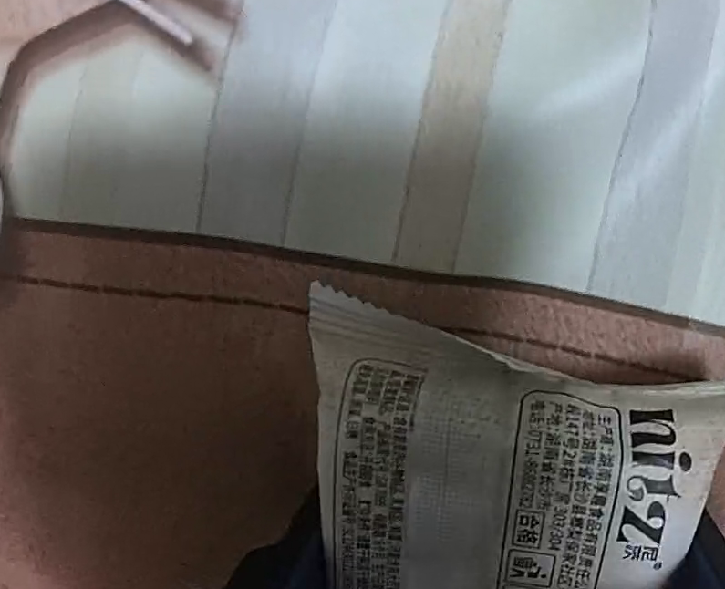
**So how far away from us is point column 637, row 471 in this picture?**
Approximately 3.2 inches.

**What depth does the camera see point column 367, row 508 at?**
Approximately 3.7 inches.

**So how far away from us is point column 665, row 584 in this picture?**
Approximately 3.2 inches.

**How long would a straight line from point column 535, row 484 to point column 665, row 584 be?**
Approximately 1.3 inches.

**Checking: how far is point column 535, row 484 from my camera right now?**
Approximately 3.4 inches.

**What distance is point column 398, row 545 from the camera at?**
Approximately 3.7 inches.

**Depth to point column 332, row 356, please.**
Approximately 3.8 inches.

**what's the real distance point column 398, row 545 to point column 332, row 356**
Approximately 1.4 inches.

